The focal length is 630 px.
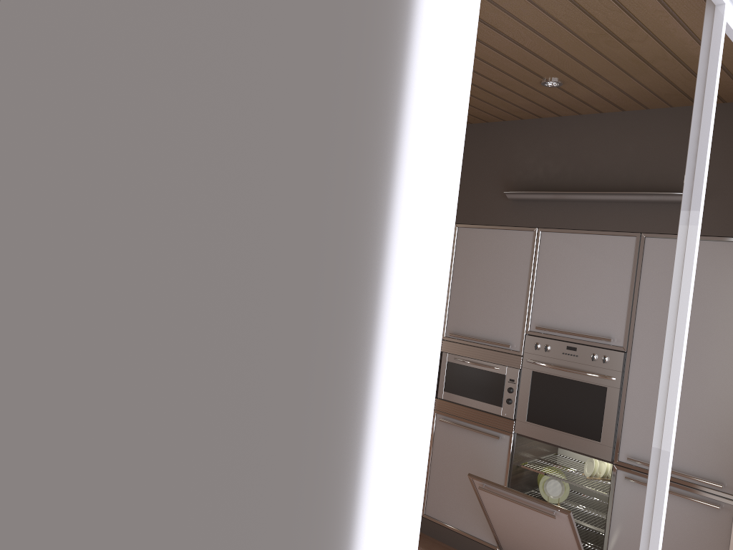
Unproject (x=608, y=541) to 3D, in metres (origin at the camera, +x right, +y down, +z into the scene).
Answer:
(1.28, 1.41, 3.36)

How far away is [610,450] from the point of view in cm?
337

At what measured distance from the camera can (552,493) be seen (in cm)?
380

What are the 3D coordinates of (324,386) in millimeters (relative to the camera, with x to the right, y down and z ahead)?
(-44, 117, 669)

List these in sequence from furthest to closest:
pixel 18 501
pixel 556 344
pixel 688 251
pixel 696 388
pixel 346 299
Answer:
pixel 556 344 → pixel 696 388 → pixel 688 251 → pixel 346 299 → pixel 18 501

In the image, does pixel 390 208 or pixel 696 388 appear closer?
pixel 390 208

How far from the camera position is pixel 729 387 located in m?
3.02

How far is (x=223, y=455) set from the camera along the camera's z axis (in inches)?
23.0

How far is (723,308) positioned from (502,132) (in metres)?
1.63

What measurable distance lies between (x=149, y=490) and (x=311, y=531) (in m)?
0.21

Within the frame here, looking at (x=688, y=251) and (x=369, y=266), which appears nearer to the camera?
(x=369, y=266)

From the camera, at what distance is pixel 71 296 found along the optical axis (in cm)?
47

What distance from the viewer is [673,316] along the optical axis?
164 centimetres

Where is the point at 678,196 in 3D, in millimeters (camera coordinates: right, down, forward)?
(1542, -388, 3140)

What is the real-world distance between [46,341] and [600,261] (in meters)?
3.38

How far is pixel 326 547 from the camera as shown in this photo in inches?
27.4

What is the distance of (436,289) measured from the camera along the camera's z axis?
0.84 m

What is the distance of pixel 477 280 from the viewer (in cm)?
402

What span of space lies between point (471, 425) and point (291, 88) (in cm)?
364

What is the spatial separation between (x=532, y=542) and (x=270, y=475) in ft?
10.7

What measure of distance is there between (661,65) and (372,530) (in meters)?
2.59

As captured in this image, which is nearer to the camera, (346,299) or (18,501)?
(18,501)

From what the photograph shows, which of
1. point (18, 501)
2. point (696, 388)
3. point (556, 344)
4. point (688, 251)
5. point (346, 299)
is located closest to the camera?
point (18, 501)
